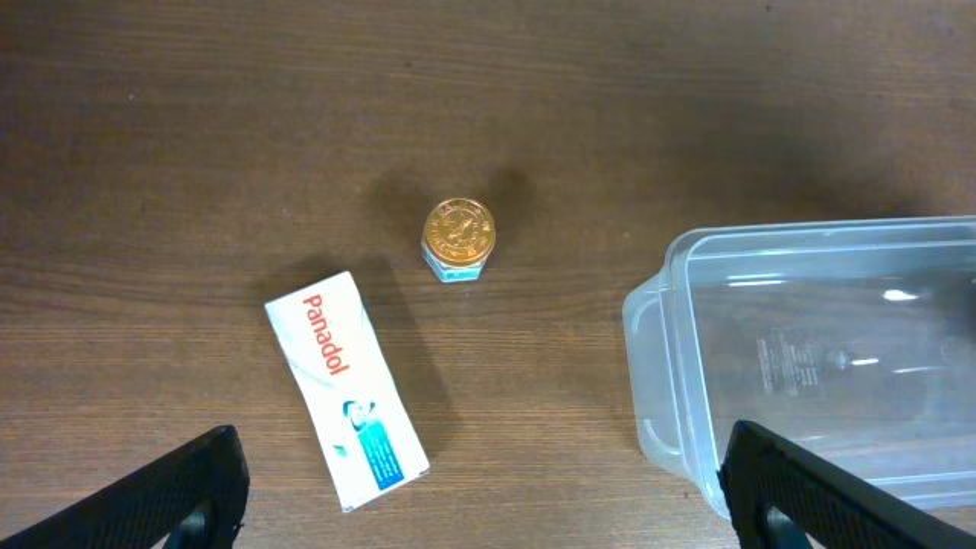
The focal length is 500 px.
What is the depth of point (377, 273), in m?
0.317
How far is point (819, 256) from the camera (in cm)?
28.9
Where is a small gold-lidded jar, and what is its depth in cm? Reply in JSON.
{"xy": [459, 227], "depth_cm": 27.5}
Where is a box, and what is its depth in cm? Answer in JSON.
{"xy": [321, 319], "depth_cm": 27.6}
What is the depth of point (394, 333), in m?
0.309
